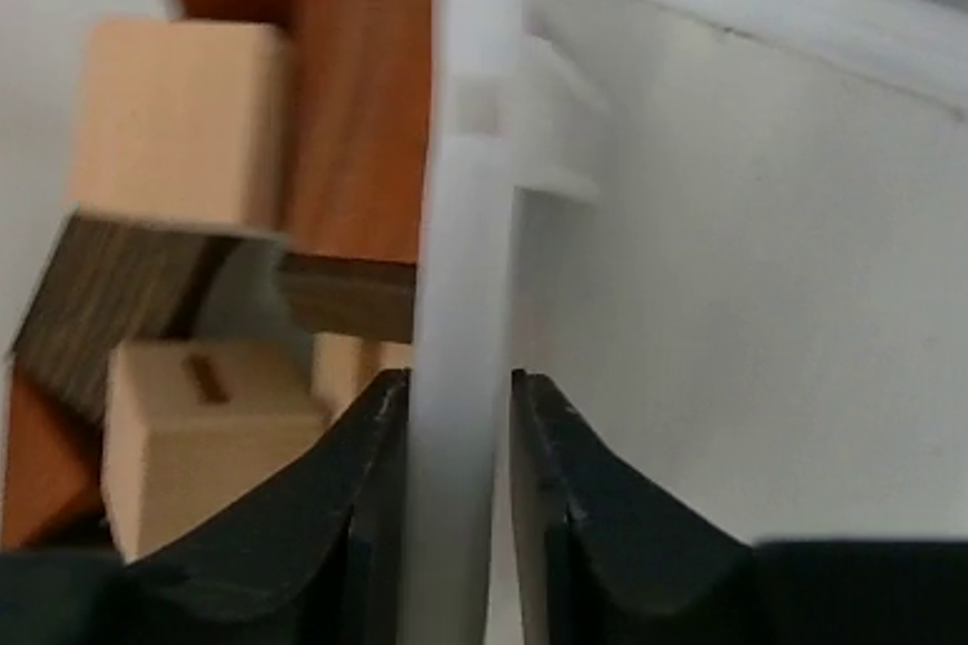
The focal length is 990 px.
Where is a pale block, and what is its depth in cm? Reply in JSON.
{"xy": [179, 141], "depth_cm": 14.5}
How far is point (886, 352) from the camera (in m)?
0.177
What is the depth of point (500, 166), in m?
0.121
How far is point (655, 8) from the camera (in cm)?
19.0
